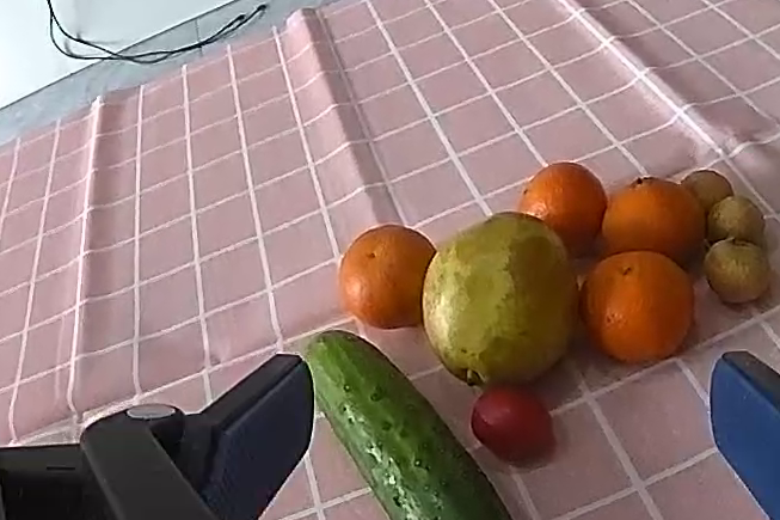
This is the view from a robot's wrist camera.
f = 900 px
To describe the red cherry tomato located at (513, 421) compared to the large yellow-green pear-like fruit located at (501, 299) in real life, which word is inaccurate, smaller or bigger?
bigger
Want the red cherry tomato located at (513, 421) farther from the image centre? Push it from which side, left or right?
left
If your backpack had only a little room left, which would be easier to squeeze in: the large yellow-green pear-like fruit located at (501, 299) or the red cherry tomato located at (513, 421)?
the red cherry tomato
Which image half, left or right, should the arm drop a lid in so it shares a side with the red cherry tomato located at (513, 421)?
right
